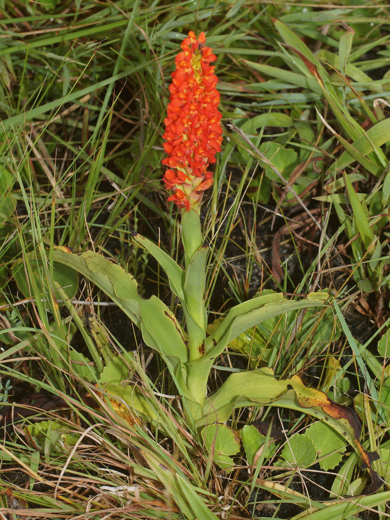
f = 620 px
farther one between the dry brown stick at (273, 169) and the orange flower:
The dry brown stick
distance camera to the green stem at (195, 305):
40.3 centimeters
distant one of the spot at (380, 293), the lance-shaped leaf at (287, 399):
The spot at (380, 293)
the orange flower at (192, 124) to the lance-shaped leaf at (287, 399) straight line:
18.9 centimeters
camera range to the spot at (383, 415):
44.8 centimeters
line length the orchid plant at (190, 278) to the green stem at (195, 305):
2.2 centimeters
